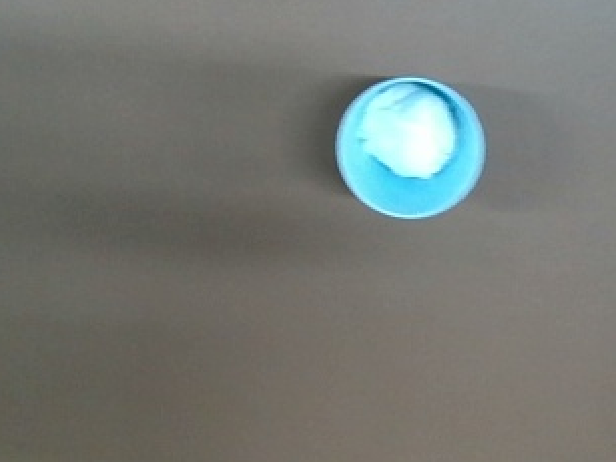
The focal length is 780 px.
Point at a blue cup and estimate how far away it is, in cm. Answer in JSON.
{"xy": [406, 197], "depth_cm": 45.8}
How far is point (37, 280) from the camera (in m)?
0.534
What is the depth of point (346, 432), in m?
0.567
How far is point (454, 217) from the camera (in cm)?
51.3
